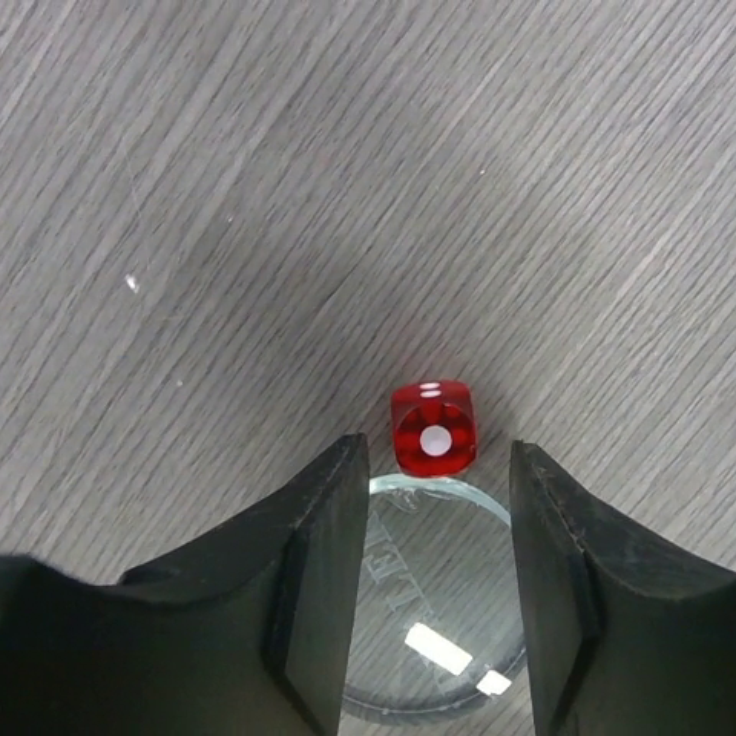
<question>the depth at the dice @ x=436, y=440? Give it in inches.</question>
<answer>6</answer>
